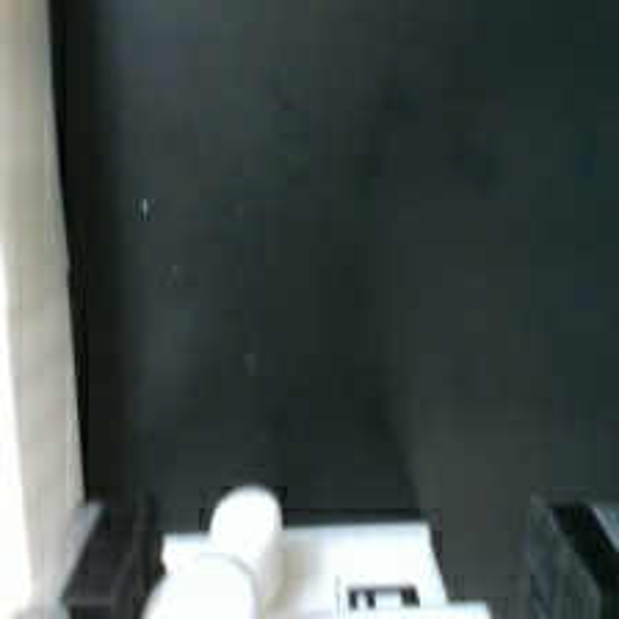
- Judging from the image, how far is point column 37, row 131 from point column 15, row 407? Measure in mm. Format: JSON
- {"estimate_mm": 43}
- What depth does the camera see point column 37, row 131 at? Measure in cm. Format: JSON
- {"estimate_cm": 12.2}
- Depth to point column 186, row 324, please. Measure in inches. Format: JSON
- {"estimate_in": 5.5}
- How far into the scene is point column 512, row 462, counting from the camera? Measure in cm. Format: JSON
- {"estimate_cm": 14.8}
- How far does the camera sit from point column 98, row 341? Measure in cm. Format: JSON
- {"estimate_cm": 14.0}
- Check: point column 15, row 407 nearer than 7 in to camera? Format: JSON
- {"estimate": true}
